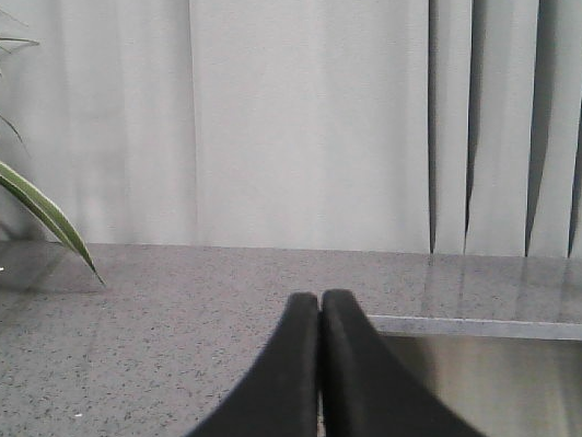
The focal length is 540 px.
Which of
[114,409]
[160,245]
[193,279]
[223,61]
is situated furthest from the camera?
[160,245]

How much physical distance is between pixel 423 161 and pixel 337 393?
1.804 ft

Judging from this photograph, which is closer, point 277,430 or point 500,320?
point 277,430

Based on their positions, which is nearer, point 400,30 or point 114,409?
point 114,409

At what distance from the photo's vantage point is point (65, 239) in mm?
470

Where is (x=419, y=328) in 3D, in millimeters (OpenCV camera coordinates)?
(110, 94, 469)

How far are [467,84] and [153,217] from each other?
390 mm

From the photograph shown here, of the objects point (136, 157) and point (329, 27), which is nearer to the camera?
point (329, 27)

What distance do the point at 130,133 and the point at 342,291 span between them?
1.822ft

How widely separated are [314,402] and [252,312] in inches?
15.98

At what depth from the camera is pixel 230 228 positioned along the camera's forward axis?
0.644 meters

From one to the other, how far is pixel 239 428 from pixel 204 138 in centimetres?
57.2

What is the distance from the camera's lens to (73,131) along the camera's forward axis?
2.046ft

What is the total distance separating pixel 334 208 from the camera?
2.067ft

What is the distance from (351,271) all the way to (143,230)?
10.14 inches

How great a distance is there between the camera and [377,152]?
1.998 feet

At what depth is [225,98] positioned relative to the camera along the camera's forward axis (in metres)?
0.603

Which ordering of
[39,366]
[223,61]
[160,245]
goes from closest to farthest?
[39,366], [223,61], [160,245]

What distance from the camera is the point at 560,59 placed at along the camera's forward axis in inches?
22.18

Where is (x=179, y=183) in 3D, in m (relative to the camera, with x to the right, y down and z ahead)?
(-0.132, -0.042, 0.633)

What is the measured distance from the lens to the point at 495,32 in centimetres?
56.3

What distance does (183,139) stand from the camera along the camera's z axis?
61.8 centimetres

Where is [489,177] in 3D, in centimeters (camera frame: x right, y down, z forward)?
(22.1, -4.6, 60.2)
